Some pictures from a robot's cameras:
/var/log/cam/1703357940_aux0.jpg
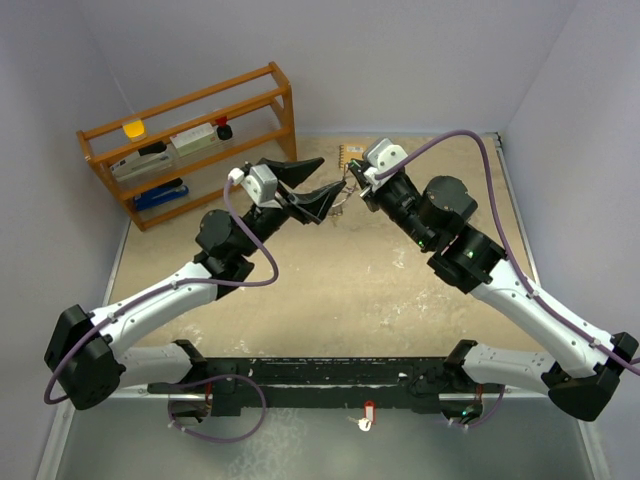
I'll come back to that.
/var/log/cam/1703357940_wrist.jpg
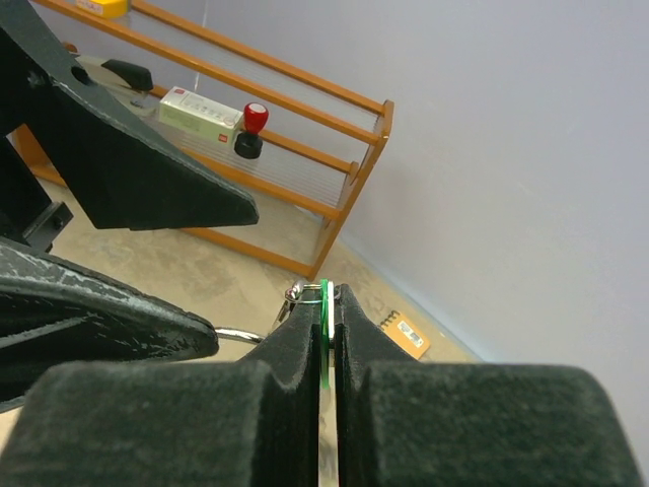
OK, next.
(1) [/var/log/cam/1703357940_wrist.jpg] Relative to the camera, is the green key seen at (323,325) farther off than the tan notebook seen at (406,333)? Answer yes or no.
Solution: No.
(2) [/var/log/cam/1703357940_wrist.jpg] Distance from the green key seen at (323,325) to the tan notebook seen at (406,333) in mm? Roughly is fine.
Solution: 595
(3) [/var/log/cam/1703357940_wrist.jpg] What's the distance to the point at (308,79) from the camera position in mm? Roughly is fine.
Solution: 537
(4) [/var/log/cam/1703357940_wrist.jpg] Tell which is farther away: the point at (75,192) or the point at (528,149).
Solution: point at (528,149)
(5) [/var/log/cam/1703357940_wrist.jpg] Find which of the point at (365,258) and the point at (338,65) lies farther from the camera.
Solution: point at (365,258)
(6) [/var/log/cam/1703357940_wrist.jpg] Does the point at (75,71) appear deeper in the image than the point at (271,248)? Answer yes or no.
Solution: No.
